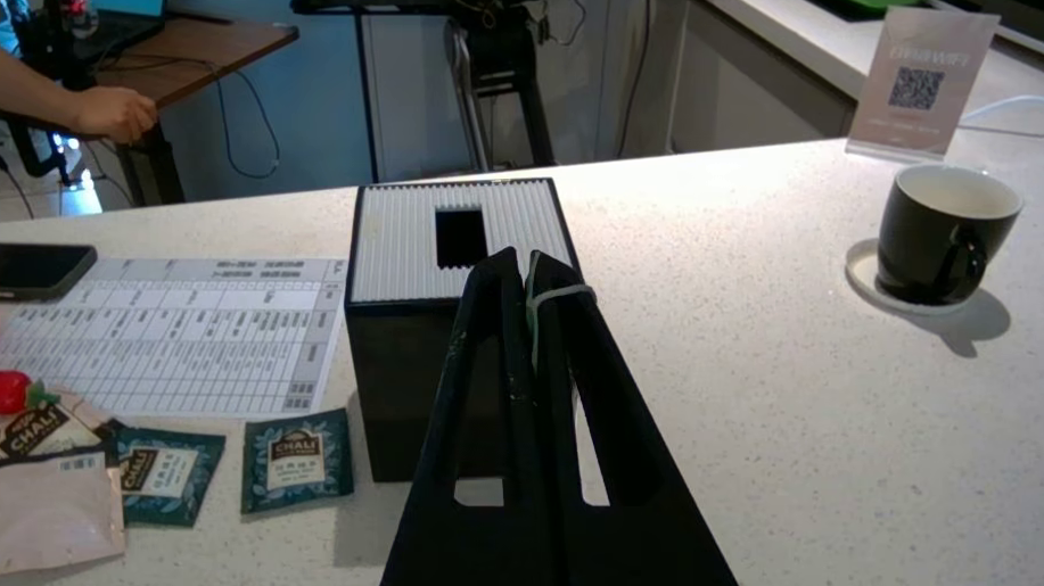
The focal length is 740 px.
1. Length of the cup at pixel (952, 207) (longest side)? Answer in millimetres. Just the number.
119
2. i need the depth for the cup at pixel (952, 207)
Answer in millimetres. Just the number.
607
